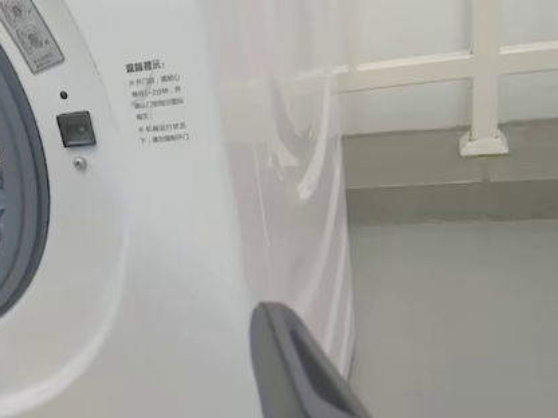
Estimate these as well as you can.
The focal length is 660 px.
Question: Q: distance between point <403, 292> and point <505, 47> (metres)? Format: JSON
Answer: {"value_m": 0.5}

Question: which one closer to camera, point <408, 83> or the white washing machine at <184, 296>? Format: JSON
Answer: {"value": "white washing machine at <184, 296>"}

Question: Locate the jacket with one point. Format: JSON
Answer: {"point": null}

